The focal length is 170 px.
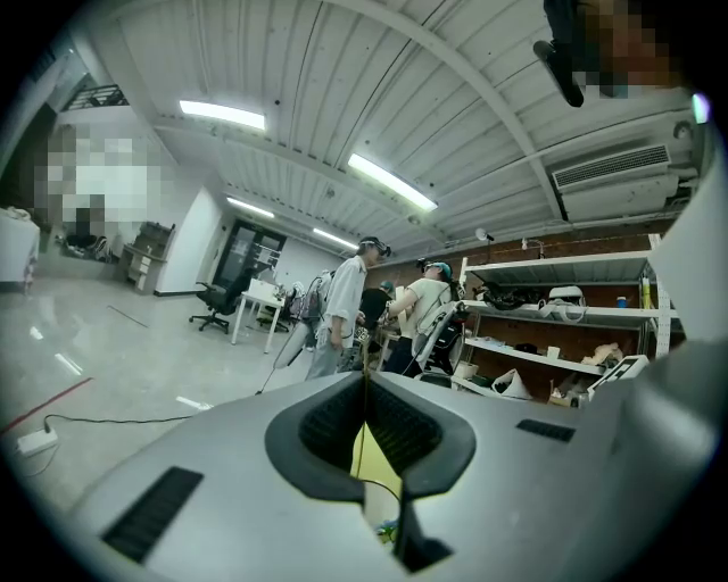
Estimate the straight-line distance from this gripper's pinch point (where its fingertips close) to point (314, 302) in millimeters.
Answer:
1276

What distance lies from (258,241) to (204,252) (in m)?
1.724

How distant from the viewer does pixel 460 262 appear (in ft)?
10.521

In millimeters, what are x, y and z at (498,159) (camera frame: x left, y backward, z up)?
(-1611, -1436, 1530)

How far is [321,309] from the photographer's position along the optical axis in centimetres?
133.9

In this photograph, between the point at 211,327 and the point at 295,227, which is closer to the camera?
the point at 211,327

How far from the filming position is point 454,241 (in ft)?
10.539

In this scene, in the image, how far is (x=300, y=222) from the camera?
440.2 cm

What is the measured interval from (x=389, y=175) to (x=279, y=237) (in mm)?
4647

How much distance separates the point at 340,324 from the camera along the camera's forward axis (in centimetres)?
123.3

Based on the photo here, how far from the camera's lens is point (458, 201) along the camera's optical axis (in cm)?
242.5

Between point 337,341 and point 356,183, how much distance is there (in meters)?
2.567

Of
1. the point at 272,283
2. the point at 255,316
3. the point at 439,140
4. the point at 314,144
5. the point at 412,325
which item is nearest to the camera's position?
the point at 412,325

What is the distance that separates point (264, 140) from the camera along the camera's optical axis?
1987mm

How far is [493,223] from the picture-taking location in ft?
8.380

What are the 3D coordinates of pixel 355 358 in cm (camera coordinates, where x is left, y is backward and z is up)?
(11.3, -274.5, -115.9)

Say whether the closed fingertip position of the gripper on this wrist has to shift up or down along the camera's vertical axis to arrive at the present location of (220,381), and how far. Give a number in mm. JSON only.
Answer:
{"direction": "down", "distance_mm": 857}

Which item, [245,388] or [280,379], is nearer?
[245,388]

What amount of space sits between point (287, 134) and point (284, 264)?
3.813 meters

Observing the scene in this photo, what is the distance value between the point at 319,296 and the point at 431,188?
2.352 m

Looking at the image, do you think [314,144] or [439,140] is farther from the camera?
[314,144]

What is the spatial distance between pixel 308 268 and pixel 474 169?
4.966m

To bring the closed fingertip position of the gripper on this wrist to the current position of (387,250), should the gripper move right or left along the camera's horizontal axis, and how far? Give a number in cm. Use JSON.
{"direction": "right", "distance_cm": 22.7}

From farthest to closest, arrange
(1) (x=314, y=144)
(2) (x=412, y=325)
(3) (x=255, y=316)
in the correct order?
1. (3) (x=255, y=316)
2. (1) (x=314, y=144)
3. (2) (x=412, y=325)

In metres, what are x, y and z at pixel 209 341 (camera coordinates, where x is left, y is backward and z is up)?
(2.142, -1.915, -0.744)

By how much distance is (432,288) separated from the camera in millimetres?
1188

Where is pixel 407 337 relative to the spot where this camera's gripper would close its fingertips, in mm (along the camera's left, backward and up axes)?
(-323, -1102, -298)
